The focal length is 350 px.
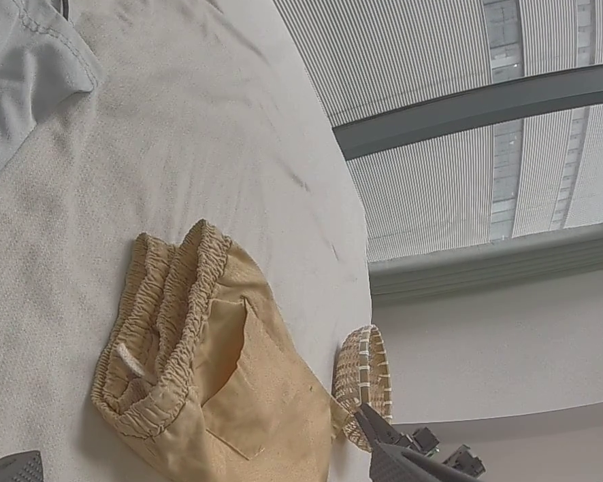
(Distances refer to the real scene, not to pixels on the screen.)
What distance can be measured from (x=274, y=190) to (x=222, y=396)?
0.36 m

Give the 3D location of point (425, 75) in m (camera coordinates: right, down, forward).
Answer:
(0.516, -0.652, 1.379)

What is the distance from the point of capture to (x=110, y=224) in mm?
222

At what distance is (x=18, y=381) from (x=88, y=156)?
158 millimetres

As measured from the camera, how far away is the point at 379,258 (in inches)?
83.95

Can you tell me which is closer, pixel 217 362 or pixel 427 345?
pixel 217 362

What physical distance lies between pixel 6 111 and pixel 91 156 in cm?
7.5

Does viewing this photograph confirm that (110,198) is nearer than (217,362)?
Yes

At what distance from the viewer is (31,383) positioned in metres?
0.14

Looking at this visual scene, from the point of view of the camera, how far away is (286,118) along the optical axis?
2.287 feet

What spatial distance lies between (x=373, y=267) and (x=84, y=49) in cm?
194.6

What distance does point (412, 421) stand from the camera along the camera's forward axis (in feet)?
6.08

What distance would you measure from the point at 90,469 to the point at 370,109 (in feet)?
5.18

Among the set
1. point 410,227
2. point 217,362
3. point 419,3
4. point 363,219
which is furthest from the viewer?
point 410,227

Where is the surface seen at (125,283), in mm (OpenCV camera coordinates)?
(-121, 28, 223)

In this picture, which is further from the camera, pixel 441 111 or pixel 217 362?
pixel 441 111

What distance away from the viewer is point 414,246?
2.04 metres

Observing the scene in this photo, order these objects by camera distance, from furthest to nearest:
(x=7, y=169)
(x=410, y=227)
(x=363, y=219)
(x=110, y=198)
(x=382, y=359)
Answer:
1. (x=410, y=227)
2. (x=363, y=219)
3. (x=382, y=359)
4. (x=110, y=198)
5. (x=7, y=169)

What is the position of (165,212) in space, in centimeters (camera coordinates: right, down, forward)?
(-11.3, -2.6, 28.3)

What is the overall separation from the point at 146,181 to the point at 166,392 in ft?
0.56

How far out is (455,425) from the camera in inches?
72.83

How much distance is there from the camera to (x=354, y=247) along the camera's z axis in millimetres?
1194

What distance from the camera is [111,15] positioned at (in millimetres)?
260
